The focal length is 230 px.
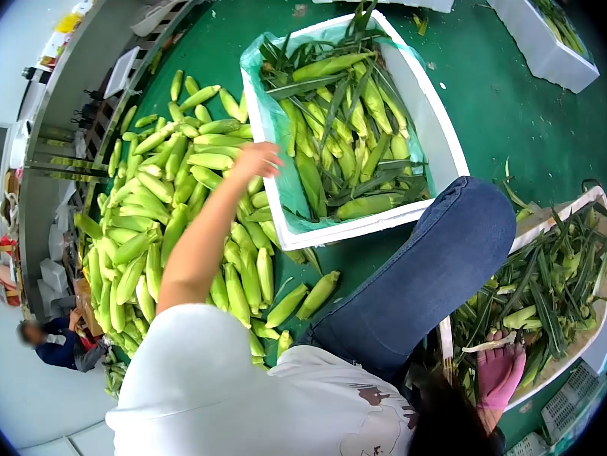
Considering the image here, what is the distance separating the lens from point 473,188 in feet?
0.779

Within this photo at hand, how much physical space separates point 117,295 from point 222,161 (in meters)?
0.615

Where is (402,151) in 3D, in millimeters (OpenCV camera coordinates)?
(310, -234, 653)

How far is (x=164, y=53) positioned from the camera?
1.126 meters

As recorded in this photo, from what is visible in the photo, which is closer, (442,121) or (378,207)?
(442,121)

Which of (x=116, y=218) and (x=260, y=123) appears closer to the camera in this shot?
(x=260, y=123)

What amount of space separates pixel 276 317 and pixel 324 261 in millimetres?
274

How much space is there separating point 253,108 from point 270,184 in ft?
0.711

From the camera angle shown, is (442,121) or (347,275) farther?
(347,275)

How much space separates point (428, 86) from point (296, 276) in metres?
0.734

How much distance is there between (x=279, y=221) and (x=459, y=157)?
428 mm

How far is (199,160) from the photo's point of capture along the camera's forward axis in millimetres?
785

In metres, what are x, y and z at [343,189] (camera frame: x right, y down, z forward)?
(0.121, -0.116, 0.697)

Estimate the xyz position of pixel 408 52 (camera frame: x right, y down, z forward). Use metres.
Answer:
(0.266, -0.428, 0.409)

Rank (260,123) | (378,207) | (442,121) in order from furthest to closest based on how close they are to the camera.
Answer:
1. (378,207)
2. (260,123)
3. (442,121)

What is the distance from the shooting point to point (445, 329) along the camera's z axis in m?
0.358

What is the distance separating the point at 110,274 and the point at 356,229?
2.860 feet

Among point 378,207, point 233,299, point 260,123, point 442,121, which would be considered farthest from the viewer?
point 233,299

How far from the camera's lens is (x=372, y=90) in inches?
23.67

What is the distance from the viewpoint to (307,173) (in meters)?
0.676

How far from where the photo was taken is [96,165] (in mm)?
1187

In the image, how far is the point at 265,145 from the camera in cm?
44.6

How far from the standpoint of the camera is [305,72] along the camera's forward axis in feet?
2.029
